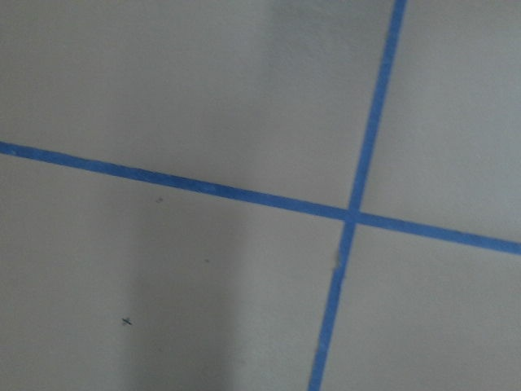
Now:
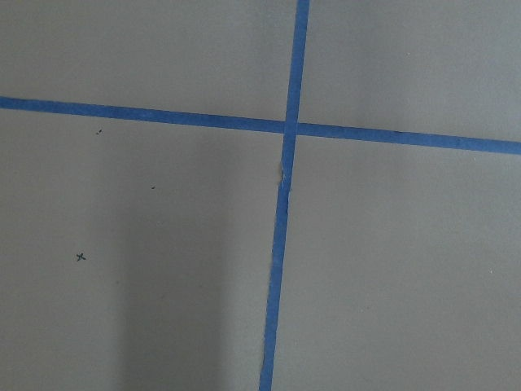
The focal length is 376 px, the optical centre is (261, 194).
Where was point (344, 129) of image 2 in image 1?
[405, 223]
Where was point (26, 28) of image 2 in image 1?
[96, 87]
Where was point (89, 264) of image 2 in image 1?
[135, 328]
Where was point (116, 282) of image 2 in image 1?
[160, 349]
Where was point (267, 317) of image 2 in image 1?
out of view
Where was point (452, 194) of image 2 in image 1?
[503, 298]
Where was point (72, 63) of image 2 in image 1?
[140, 128]
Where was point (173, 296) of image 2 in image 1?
[215, 369]
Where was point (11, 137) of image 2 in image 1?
[70, 194]
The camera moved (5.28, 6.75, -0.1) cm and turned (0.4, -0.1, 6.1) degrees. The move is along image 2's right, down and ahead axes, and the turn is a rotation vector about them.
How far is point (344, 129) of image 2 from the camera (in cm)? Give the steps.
In image 1: (405, 223)
Lens distortion: small
Without the rotation = (405, 223) rotated by (-0.4, 0.1, -6.1) degrees = (408, 210)
Disparity in y = 210 - 129 = 81 px
Pixels from centre = 210 - 194 = 16 px
Depth = (focal length × move down - pixels from centre × move ahead) / disparity = (376 × 6.75 - 16 × (-0.1)) / 81 = (2538 - (-1.6)) / 81 = 2539.6 / 81 = 31.4 cm
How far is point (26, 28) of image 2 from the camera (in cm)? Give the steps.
In image 1: (96, 87)
Lens distortion: small
Without the rotation = (96, 87) rotated by (-0.4, 0.1, -6.1) degrees = (87, 108)
Disparity in y = 108 - 28 = 80 px
Pixels from centre = 108 - 194 = -86 px
Depth = (focal length × move down - pixels from centre × move ahead) / disparity = (376 × 6.75 - (-86) × (-0.1)) / 80 = (2538 - 8.6) / 80 = 2529.4 / 80 = 31.6 cm
